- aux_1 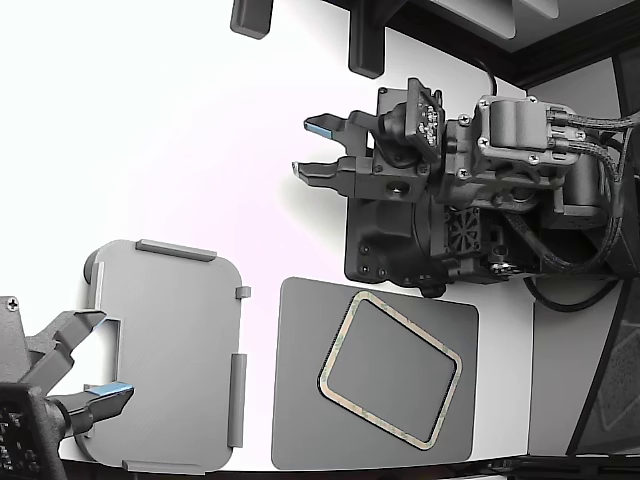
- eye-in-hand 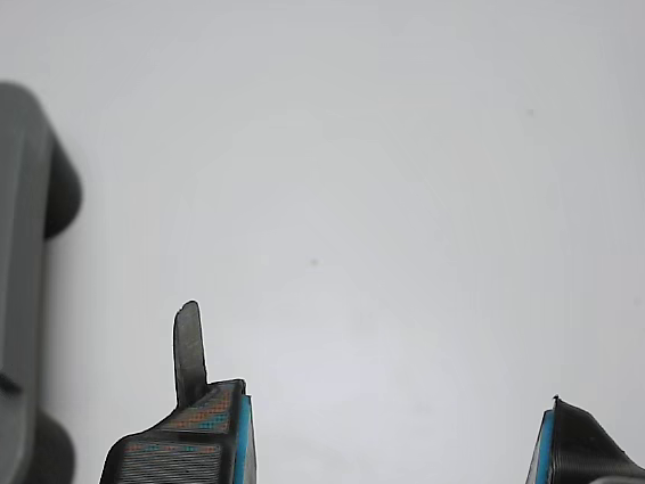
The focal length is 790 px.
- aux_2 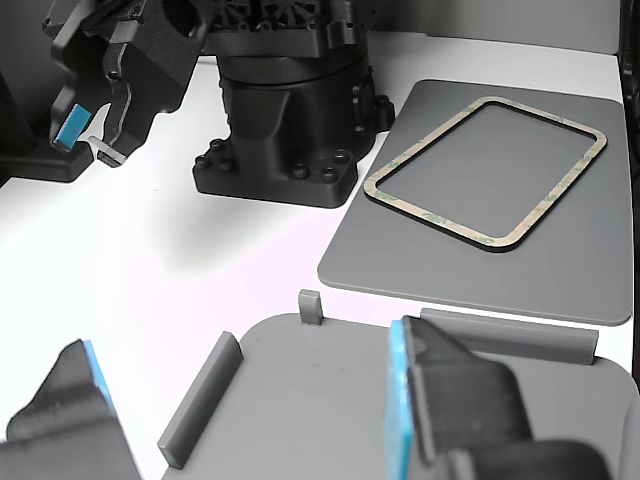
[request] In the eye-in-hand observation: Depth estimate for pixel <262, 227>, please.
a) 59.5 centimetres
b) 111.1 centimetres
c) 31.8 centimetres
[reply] c
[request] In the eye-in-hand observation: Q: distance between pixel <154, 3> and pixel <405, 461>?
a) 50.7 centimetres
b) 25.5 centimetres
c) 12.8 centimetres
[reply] b
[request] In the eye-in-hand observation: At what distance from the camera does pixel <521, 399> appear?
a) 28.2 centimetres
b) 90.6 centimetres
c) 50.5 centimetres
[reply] a
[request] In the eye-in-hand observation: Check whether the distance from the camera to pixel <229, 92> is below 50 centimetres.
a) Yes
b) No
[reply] a
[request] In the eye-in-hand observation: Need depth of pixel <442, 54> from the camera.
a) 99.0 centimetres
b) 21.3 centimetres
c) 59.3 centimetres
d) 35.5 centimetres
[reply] d
